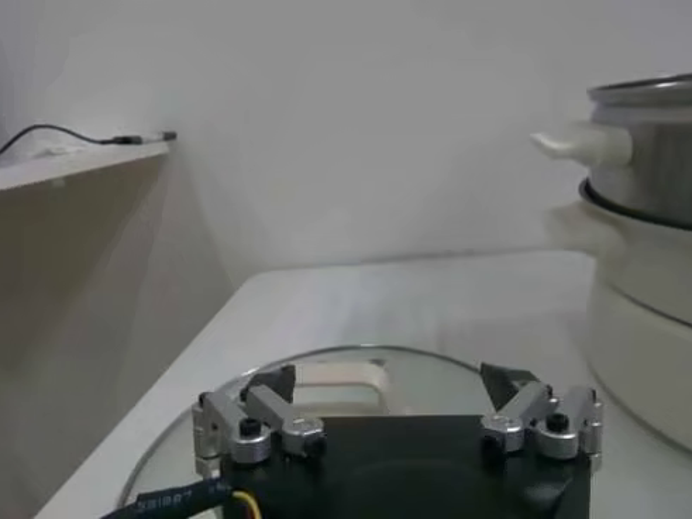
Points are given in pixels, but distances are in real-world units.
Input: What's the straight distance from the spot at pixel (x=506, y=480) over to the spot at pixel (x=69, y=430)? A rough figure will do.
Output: Approx. 104 centimetres
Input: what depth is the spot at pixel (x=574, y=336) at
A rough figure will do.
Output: Approx. 43 centimetres
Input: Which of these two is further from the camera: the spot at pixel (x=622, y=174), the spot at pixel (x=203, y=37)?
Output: The spot at pixel (x=203, y=37)
